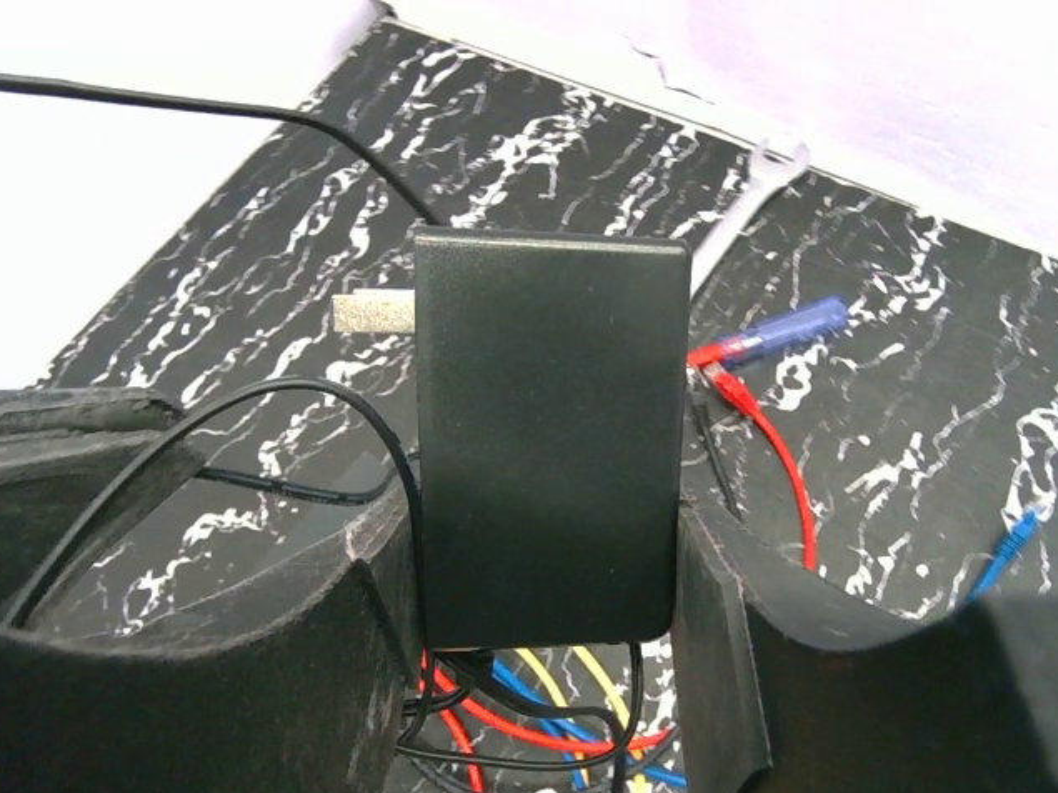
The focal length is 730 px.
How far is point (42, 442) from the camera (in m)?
0.127
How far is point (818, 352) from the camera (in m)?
0.515
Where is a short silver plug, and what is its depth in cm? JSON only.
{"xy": [377, 314], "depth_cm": 12.1}
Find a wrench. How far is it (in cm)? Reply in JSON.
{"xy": [763, 180], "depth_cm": 58.1}
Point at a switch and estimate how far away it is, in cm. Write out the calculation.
Pixel: (548, 417)
Endpoints: (551, 234), (551, 645)
Apparent size = 645 - 234 = 411 px
Actual size ≈ 6.9 cm
Depth = focal length · actual size / apparent size = 730 · 6.9 / 411 = 12.3 cm
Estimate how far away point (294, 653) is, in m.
0.069
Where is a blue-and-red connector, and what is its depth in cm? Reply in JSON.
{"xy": [782, 324], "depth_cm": 51.1}
